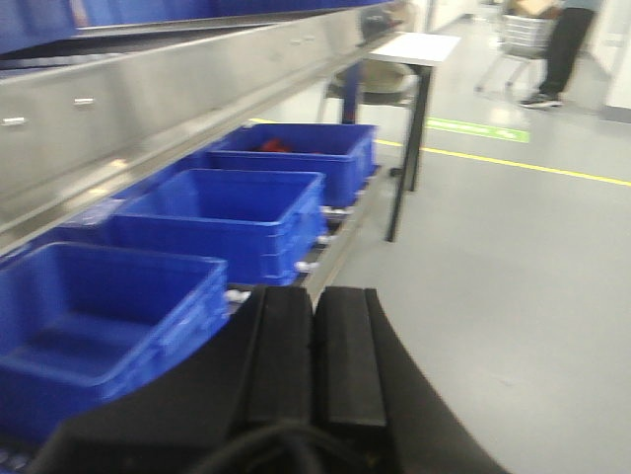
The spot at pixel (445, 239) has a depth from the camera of 2.12 m.
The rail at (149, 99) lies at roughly 0.45 m from the camera.
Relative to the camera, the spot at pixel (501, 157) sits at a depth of 3.05 m.
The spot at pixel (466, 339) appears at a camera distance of 1.56 m.
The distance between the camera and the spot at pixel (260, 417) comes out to 0.07 m.
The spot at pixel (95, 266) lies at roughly 0.98 m from the camera.
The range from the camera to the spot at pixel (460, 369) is 1.44 m.
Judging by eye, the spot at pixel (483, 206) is 2.42 m from the camera.
